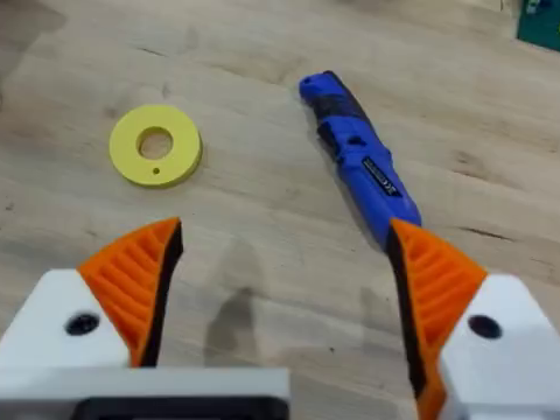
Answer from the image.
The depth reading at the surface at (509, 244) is 44.2 cm.
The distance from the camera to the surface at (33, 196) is 41.6 cm.
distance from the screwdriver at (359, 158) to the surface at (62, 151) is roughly 29.9 cm
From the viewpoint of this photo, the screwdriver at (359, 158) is 38.2 cm away.
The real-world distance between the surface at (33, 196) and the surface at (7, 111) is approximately 10.2 cm.
